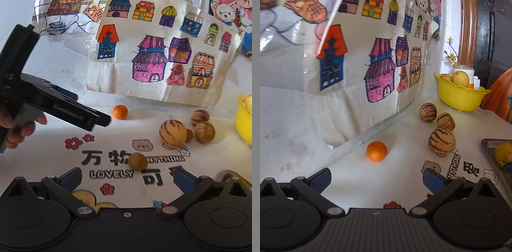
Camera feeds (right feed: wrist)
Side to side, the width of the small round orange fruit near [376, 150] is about 33 millimeters.
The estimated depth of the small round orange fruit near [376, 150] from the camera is 220 millimeters.
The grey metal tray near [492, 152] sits 252 millimeters from the camera.
